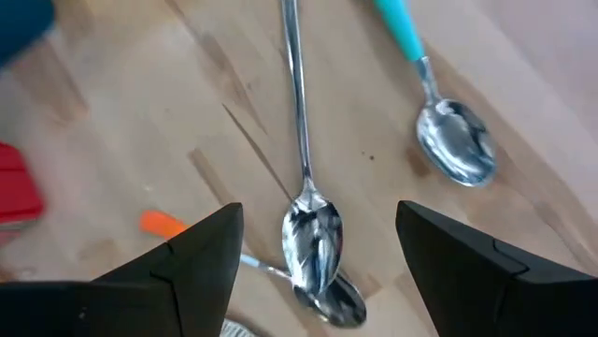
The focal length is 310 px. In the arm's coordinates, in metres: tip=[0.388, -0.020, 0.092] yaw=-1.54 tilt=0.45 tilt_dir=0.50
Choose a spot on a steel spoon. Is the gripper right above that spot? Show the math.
Steel spoon: pixel (313, 233)
Where the gripper would land: (344, 199)
Error right in the image ≈ -0.018 m
Error up in the image ≈ -0.020 m
Image right, in the arm's axes = (cos(yaw), sin(yaw)) = (cos(-1.54), sin(-1.54)) = (0.031, -1.000)
Image up, in the arm's axes = (-sin(yaw), cos(yaw)) = (1.000, 0.031)
Move = error right × image right + error up × image up = -0.018 × (0.031, -1.000) + (-0.020) × (1.000, 0.031) = (-0.021, 0.017) m
Target = tip + move = (0.388, -0.020) + (-0.021, 0.017) = (0.367, -0.003) m
Distance to move = √((-0.021)² + 0.017²) = 0.027 m
Lined up (within 0.02 m)? 0.027 ≥ 0.02, so no
